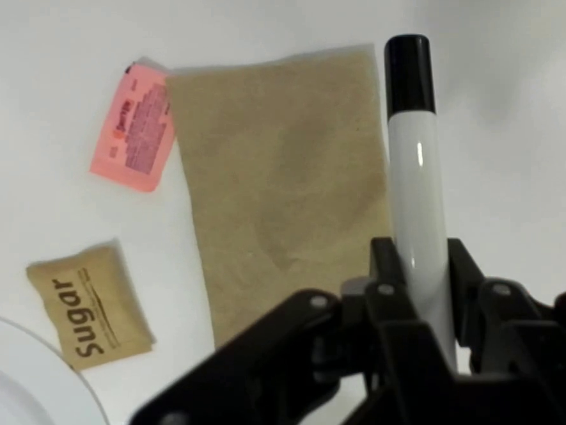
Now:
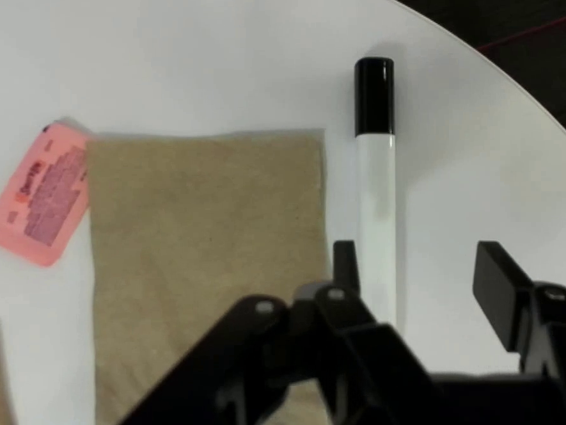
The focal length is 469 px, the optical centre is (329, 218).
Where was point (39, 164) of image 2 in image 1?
[129, 103]
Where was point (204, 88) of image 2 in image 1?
[262, 16]
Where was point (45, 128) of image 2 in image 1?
[127, 70]
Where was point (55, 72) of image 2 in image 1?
[128, 15]
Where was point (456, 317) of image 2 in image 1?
[502, 202]
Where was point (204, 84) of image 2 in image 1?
[262, 13]
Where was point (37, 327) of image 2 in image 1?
[150, 243]
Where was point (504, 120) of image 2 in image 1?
[540, 17]
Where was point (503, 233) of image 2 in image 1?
[541, 125]
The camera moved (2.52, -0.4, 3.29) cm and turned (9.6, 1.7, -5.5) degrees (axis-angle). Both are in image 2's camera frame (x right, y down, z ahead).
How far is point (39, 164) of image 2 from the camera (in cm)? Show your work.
Same point in image 1: (129, 103)
Lens distortion: small
Corrected for the turn = (129, 103) rotated by (-9.6, -1.7, 5.5) degrees = (127, 164)
Parallax in x = 127 - 39 = 88 px
Pixels from centre = 127 - 329 = -202 px
Depth = (focal length * move right - pixels from centre * move ahead) / parallax = (469 * 2.52 - (-202) * 3.29) / 88 = (1181.88 - (-664.58)) / 88 = 1846.46 / 88 = 21.0 cm
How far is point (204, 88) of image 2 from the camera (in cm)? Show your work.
Same point in image 1: (262, 16)
Lens distortion: small
Corrected for the turn = (262, 16) rotated by (-9.6, -1.7, 5.5) degrees = (267, 97)
Parallax in x = 267 - 204 = 63 px
Pixels from centre = 267 - 329 = -62 px
Depth = (focal length * move right - pixels from centre * move ahead) / parallax = (469 * 2.52 - (-62) * 3.29) / 63 = (1181.88 - (-203.98)) / 63 = 1385.86 / 63 = 22.0 cm
